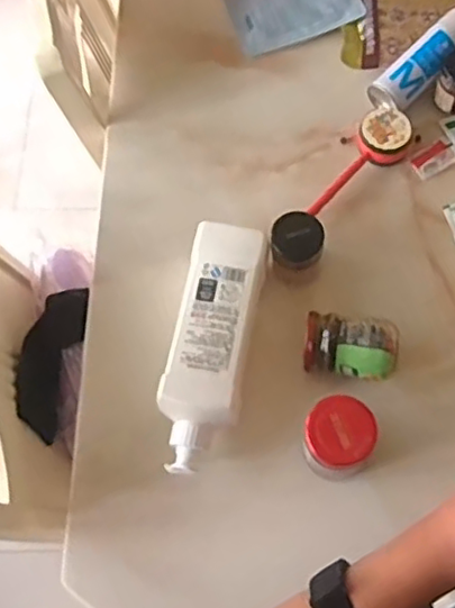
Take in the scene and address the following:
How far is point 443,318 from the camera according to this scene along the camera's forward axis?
79.0 cm

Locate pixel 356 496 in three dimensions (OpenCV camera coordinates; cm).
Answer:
(13.4, 19.7, 71.1)

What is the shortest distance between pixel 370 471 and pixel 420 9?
62.3 cm

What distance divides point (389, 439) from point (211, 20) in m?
0.610

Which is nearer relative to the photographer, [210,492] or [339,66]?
[210,492]

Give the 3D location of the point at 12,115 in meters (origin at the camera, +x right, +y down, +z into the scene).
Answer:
(-0.531, -0.476, 1.834)

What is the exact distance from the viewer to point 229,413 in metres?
0.694

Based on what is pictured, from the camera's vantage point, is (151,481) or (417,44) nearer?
(151,481)

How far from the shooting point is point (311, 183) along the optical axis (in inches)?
33.09

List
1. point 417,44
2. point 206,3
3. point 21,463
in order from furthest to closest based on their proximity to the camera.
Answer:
point 206,3 → point 417,44 → point 21,463

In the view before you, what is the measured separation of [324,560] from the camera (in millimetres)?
700

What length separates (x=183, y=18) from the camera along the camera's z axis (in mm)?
973

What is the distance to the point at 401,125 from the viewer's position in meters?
0.836

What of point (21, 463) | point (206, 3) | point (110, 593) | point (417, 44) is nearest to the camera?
point (110, 593)

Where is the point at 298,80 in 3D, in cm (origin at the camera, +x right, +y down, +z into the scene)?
(9.4, -29.0, 90.0)

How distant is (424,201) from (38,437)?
0.535 metres

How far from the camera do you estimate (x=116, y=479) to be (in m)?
0.730

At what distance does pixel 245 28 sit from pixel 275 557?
2.210 feet

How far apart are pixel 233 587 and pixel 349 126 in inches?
22.25

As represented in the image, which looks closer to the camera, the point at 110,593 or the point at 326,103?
the point at 110,593

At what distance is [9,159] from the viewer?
1.754m

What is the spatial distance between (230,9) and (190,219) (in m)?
0.320

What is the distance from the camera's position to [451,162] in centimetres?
85.9
